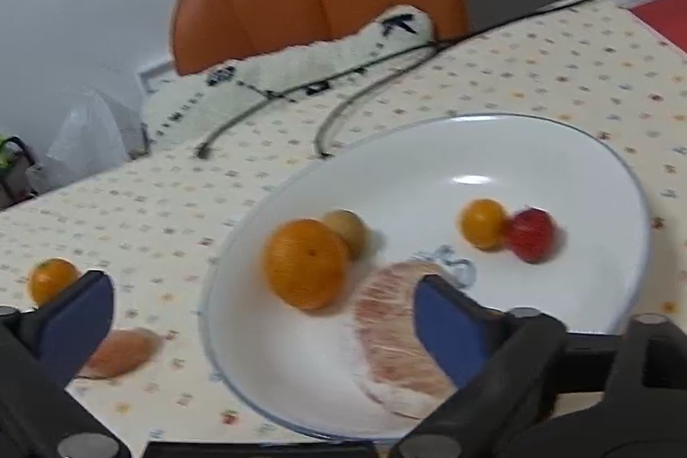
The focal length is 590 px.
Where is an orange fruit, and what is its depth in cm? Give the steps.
Location: (304, 263)
Opposite edges: (265, 241), (347, 286)
Size in pixels = √((347 − 265)² + (286 − 241)²) = 94 px
Actual size ≈ 4.5 cm
Distance from the camera = focal length × actual size / size in pixels = 590 × 4.5 / 94 = 28.2 cm
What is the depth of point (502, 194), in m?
0.284
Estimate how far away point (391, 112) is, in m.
0.445
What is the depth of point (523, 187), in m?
0.276
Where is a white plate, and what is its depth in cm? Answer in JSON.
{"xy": [626, 189], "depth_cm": 21.2}
